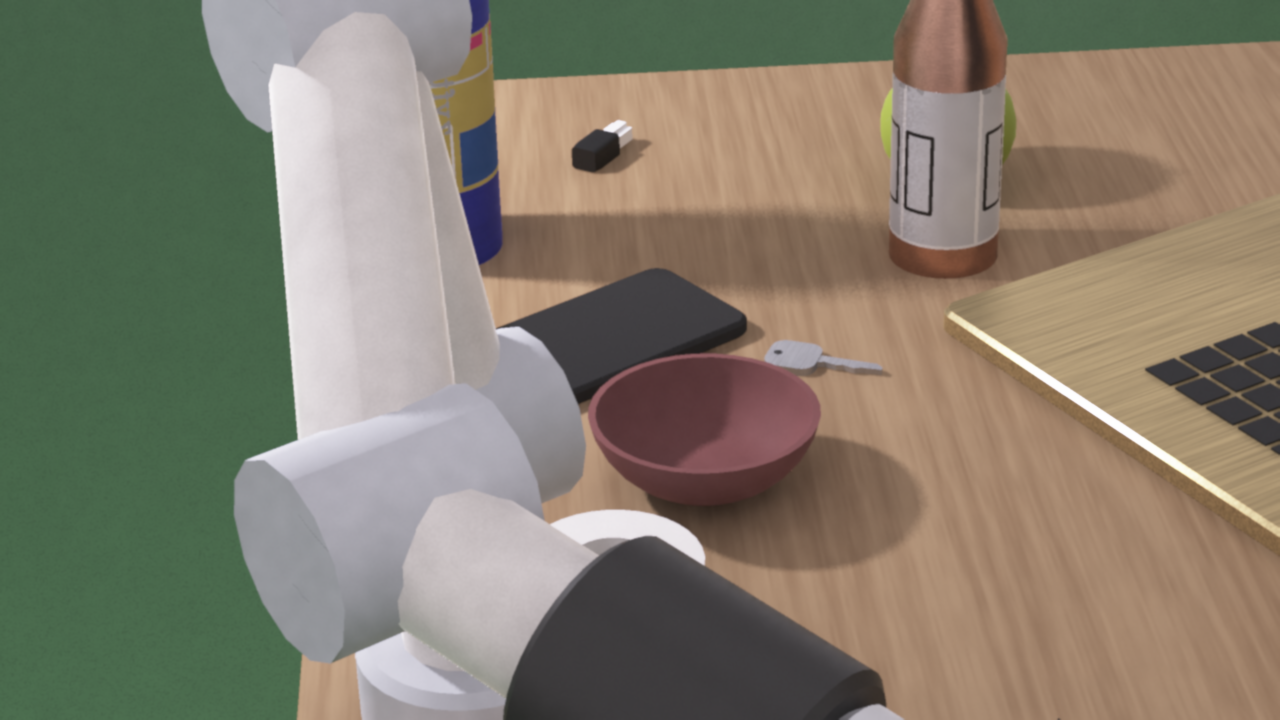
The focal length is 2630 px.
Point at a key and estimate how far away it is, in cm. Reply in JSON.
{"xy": [813, 358], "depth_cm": 113.8}
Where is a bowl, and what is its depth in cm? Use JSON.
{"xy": [704, 426], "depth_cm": 108.5}
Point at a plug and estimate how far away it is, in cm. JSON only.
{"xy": [600, 147], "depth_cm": 130.9}
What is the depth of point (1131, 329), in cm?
113.6
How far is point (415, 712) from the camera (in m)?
0.89
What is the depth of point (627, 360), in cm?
113.1
